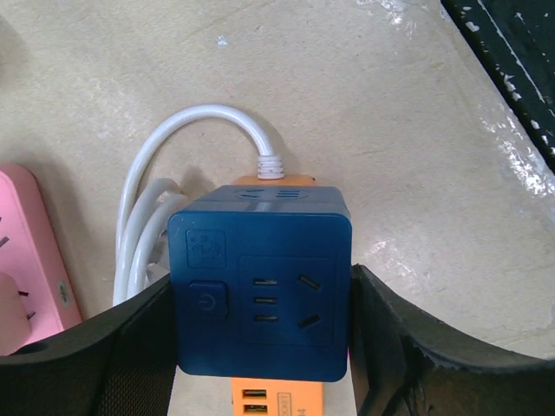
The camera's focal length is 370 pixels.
<question>What depth would a depth sensor at the camera report for the spot at column 331, row 281? Tell me briefly.</question>
<answer>Close to 0.114 meters.</answer>
<question>What's nearer the camera in this picture, the spot at column 223, row 146 or the spot at column 461, row 346? Tell me briefly.</question>
<answer>The spot at column 461, row 346, I think.</answer>
<question>Estimate the distance that separates the spot at column 331, row 281 and the spot at column 401, row 256. Tell me briefly.</question>
<answer>They're about 0.104 meters apart.</answer>
<question>Say the depth of the spot at column 525, row 127. Tell me briefly.</question>
<answer>Maybe 0.182 meters.</answer>
<question>Give me the direct distance from the spot at column 525, row 127 to the spot at column 223, row 146. Tell me briefly.</question>
<answer>They're about 0.156 meters apart.</answer>
<question>Tell me the distance from the viewpoint to the spot at column 241, row 179. Tell me briefly.</question>
<answer>I'd say 0.202 meters.</answer>
<question>In this photo, does the spot at column 527, row 92 lie less than 0.32 meters from the point the shot was taken from? Reply YES or NO.</question>
<answer>YES</answer>
<question>Work out how far the spot at column 401, row 256 is from the camera's viewpoint. Tell me briefly.</question>
<answer>That's 0.203 meters.</answer>
